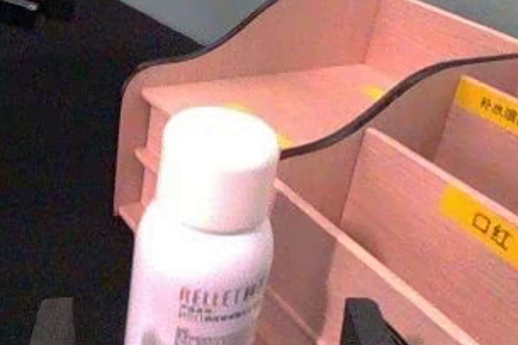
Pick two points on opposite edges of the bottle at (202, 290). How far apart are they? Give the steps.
Physical span ≈ 4.2 cm
Edge pixels: (131, 283), (261, 297)
Span in pixels = √((261 - 131)² + (297 - 283)²) = 131 px
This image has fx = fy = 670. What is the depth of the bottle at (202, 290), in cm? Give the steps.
Distance from the camera = focal length × physical span / span in pixels = 670 × 4.2 / 131 = 21.5 cm
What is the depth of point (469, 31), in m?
0.384
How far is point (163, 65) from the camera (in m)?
0.374
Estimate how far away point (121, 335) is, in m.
0.319
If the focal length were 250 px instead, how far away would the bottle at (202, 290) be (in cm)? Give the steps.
Distance from the camera = focal length × physical span / span in pixels = 250 × 4.2 / 131 = 8.0 cm
